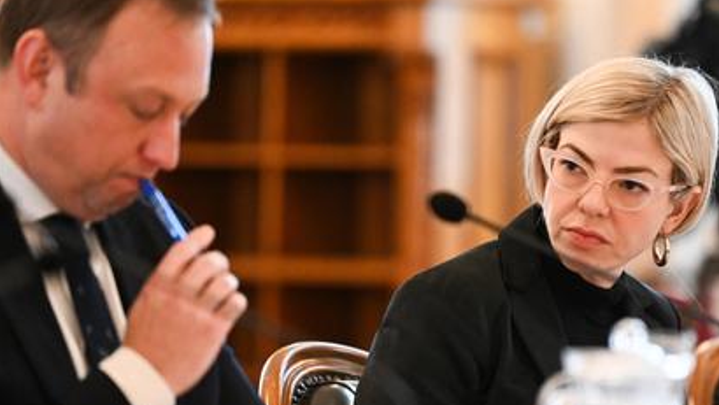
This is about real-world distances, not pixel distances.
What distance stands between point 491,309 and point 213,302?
1414mm

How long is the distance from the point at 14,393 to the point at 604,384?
97 centimetres

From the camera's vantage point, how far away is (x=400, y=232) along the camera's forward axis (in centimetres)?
1168

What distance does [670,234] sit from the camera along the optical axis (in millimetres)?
5005

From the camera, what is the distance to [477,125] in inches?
474

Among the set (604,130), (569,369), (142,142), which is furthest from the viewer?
(604,130)

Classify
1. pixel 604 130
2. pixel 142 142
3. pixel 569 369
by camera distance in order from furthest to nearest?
pixel 604 130 > pixel 142 142 > pixel 569 369

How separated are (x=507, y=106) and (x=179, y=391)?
8.73 meters

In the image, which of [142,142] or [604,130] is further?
[604,130]

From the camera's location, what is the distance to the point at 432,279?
187 inches

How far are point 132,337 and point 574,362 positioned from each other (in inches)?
30.4

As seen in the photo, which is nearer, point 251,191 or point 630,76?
point 630,76

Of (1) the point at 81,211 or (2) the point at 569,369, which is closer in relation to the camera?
(2) the point at 569,369

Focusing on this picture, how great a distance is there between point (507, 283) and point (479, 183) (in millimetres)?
7280

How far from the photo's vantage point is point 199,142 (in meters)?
12.5

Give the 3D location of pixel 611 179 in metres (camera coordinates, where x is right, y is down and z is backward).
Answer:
(0.30, -0.03, -4.61)

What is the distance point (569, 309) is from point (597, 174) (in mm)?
288

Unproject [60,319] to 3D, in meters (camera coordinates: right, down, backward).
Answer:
(-0.28, 0.11, -3.65)

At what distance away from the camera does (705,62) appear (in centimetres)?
906

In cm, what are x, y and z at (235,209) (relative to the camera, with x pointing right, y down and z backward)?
(-40, 2, -1250)

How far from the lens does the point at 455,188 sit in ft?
39.0

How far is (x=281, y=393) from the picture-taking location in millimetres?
4603

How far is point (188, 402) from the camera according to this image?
12.6 feet
